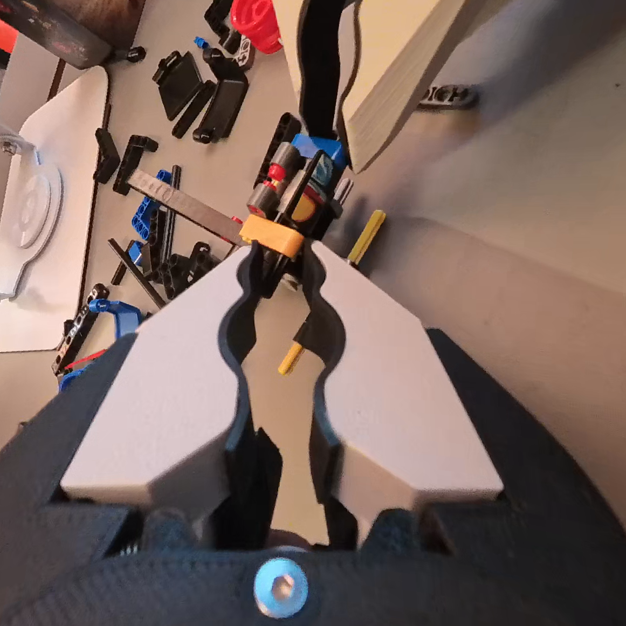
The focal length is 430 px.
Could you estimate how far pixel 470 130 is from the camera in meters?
0.15

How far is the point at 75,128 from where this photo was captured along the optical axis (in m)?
0.33

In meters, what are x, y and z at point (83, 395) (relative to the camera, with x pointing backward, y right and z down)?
(-0.077, -0.042, 0.015)

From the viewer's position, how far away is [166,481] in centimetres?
6.5

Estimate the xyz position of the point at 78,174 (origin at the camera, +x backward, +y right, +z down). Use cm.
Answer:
(-31.3, -17.9, -10.6)

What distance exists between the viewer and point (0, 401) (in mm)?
336

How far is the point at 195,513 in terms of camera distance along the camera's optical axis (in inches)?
2.83

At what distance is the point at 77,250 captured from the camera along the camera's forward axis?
0.972ft

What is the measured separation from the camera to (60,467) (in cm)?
6.5

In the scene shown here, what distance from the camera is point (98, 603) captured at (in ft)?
0.16

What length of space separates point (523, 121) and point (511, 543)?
5.21 inches

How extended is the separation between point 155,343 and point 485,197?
4.60 inches

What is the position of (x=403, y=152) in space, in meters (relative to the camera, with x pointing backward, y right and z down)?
(-0.167, 0.034, -0.063)

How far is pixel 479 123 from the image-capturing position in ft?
0.50
